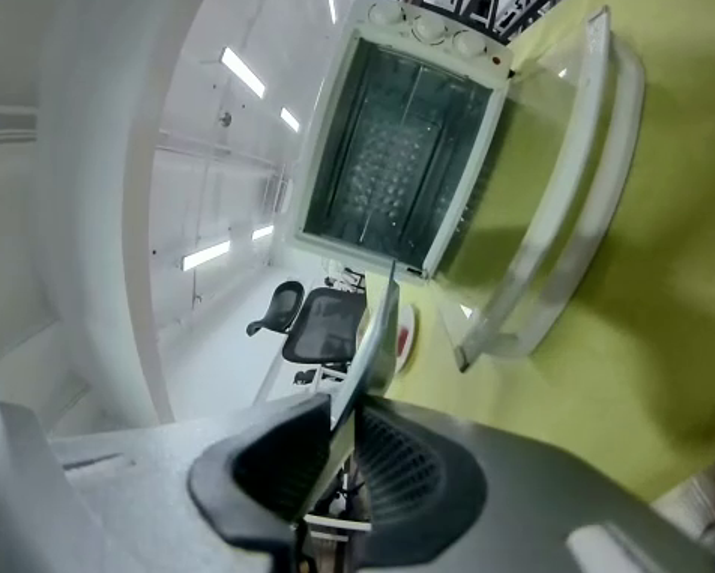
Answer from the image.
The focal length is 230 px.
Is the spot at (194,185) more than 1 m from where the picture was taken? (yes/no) Yes.
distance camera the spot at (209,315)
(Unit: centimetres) 355.8 cm.
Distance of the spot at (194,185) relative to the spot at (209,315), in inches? 86.3 in.
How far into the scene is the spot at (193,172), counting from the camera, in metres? 2.588 m.
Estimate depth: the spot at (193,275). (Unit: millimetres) 3195 mm.
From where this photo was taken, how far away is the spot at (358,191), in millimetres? 368 mm.
